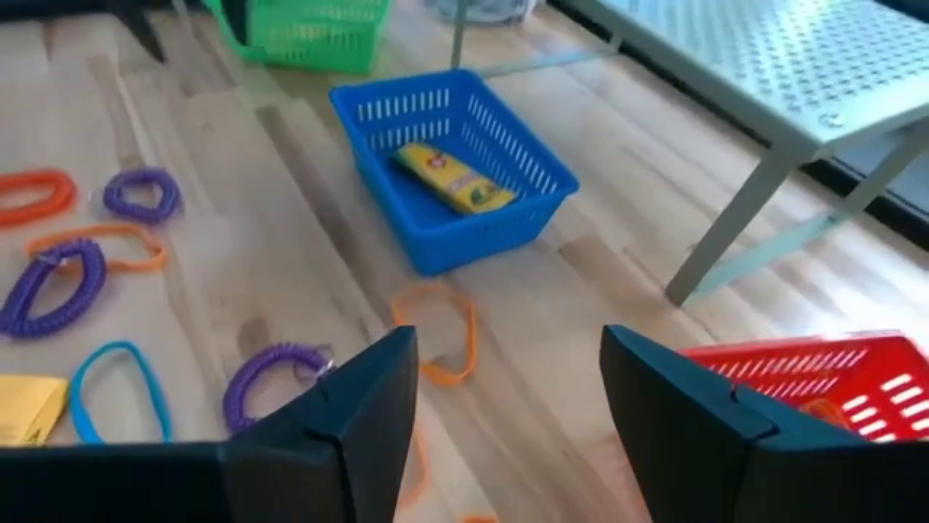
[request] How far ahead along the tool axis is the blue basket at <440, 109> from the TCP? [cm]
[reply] 29.9
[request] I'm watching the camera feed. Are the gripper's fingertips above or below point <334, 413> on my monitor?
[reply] above
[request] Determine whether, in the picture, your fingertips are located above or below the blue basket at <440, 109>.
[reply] below
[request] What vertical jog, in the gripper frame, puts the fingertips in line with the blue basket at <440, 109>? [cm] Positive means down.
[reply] -3.7
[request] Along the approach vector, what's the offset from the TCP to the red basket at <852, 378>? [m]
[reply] 0.125
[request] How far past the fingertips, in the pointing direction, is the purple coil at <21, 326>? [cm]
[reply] 11.6
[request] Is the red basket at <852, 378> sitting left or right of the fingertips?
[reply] right
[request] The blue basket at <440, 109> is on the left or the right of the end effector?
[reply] left
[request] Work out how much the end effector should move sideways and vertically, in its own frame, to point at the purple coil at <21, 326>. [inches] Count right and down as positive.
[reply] (-9.6, 2.4)
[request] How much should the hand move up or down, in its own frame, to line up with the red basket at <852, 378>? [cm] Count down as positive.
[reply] 9.7
